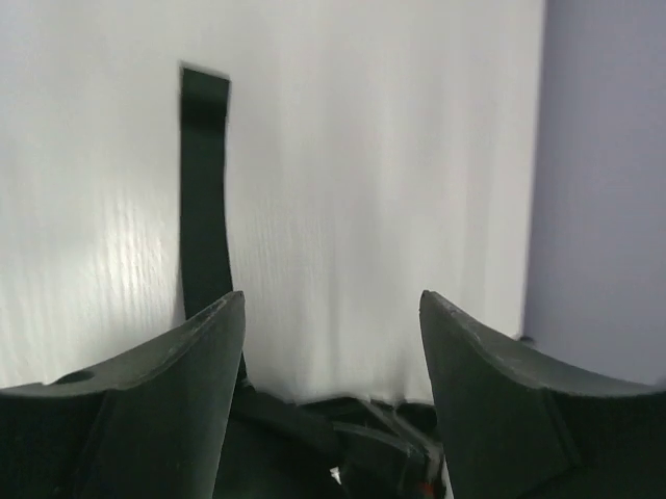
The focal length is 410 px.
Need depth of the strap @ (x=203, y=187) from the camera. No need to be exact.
25 cm
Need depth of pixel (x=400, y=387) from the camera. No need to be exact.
44 cm
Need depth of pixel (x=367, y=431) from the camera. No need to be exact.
27 cm
